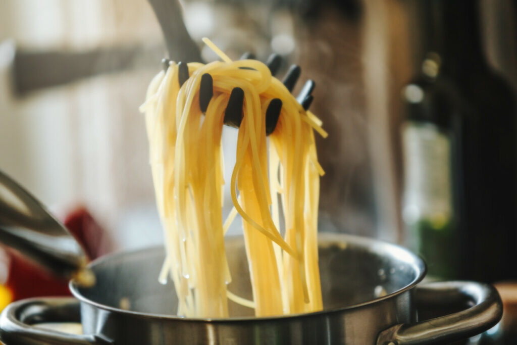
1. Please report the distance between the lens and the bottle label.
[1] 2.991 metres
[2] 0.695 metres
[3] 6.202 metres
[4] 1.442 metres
[2] 0.695 metres
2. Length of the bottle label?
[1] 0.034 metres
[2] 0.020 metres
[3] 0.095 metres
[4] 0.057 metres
[3] 0.095 metres
